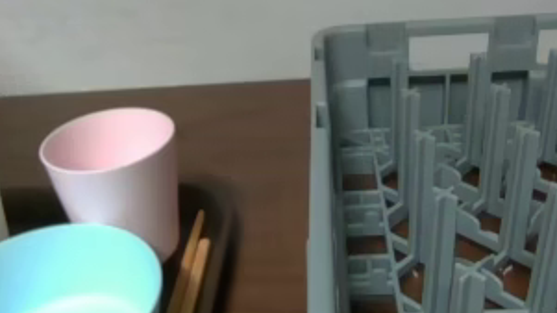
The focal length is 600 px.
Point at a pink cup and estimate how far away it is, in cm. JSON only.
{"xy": [111, 132], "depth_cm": 37.4}
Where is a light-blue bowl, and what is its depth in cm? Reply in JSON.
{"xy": [54, 289], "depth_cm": 33.4}
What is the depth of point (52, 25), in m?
0.61
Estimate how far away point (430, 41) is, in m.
0.48
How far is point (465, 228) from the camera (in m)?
0.38
